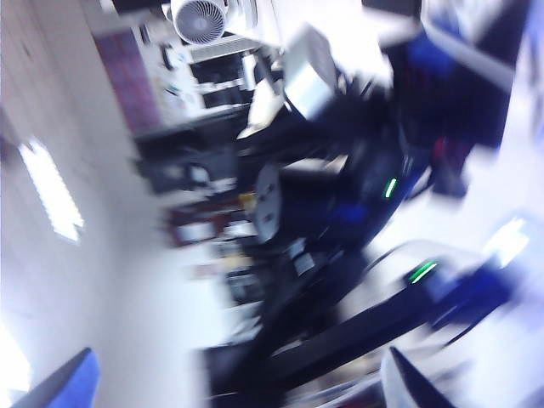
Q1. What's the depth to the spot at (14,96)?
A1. 382.3 cm.

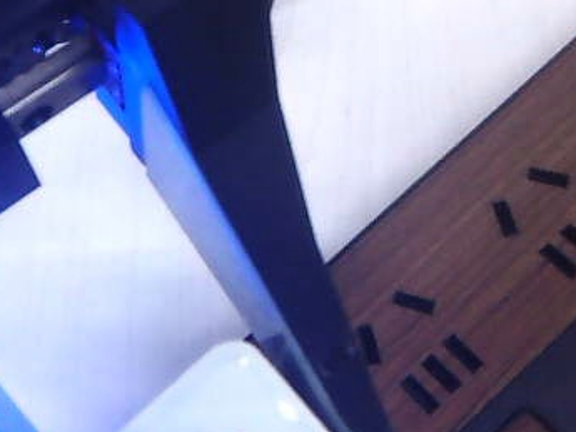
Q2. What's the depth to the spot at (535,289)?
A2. 17.8 cm.

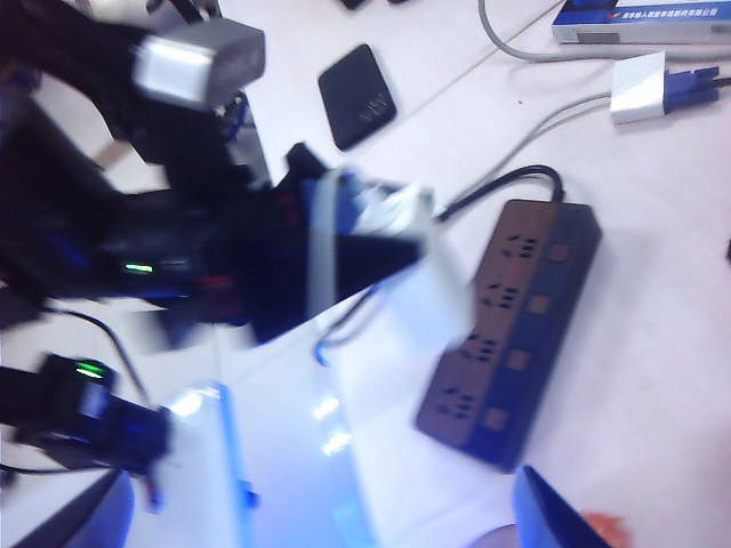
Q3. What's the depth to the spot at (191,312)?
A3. 21.9 cm.

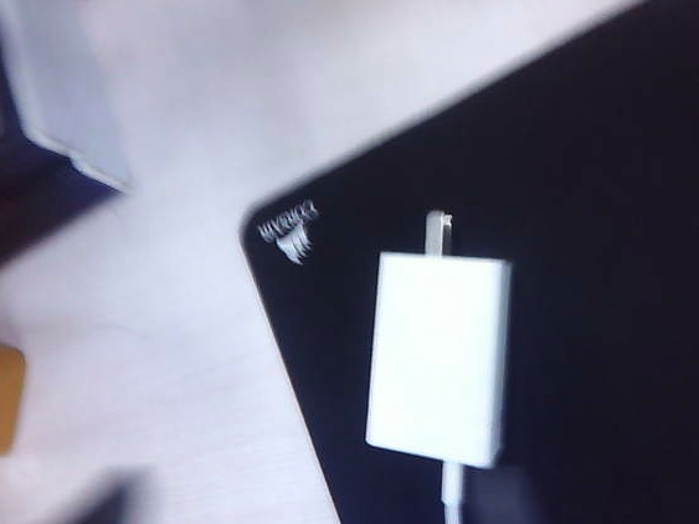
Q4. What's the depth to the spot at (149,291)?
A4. 29.5 cm.

